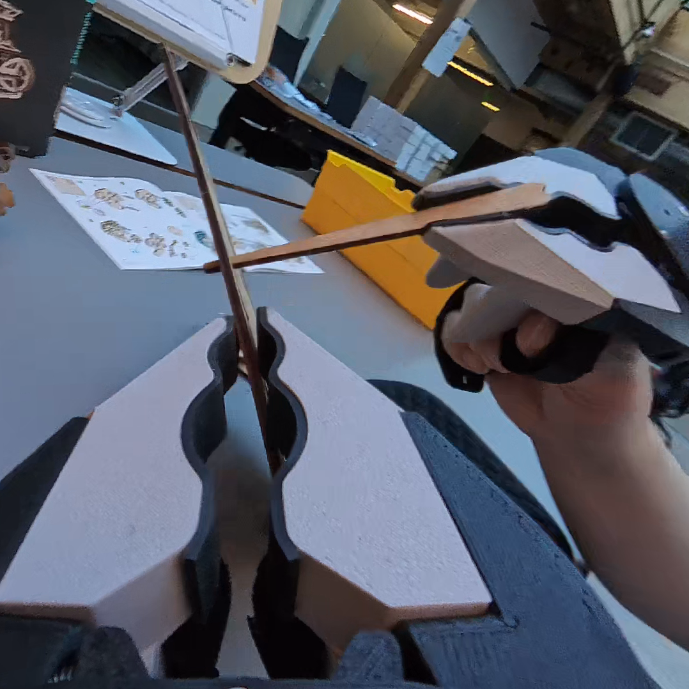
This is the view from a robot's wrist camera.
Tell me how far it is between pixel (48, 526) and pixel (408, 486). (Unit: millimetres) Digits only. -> 54
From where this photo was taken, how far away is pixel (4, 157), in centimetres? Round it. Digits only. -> 29
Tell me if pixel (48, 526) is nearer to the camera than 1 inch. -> No.
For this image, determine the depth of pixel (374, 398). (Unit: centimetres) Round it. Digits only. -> 10
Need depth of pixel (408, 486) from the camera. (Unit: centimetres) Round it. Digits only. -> 8
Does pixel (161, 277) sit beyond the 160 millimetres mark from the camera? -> Yes.
